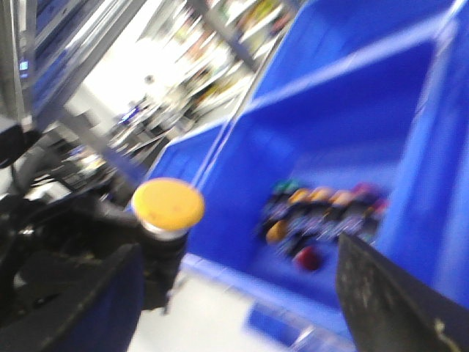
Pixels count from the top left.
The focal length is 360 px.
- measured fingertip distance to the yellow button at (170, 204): 3in.
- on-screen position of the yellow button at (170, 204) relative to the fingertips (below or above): Above.
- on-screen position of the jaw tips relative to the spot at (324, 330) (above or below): Above.
